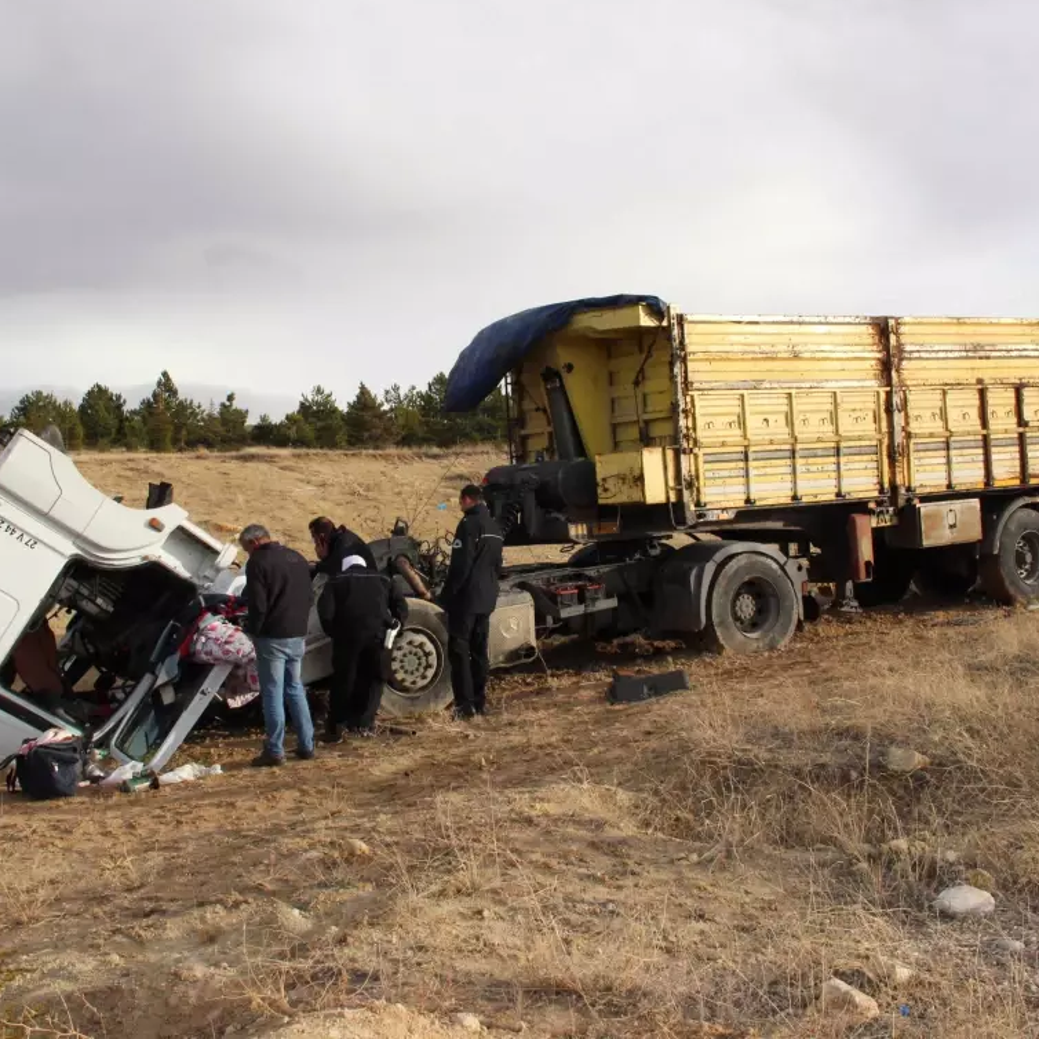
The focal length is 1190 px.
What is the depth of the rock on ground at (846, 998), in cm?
351.8
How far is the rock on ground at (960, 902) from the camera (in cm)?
429.3
